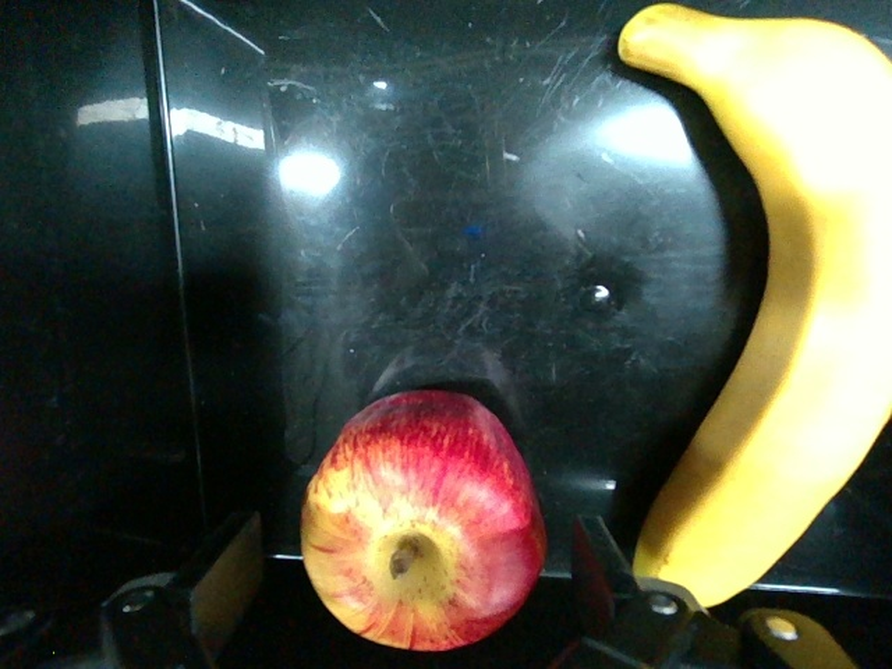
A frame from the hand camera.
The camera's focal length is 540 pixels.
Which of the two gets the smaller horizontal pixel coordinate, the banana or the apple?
the apple
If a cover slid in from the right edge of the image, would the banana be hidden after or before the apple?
before
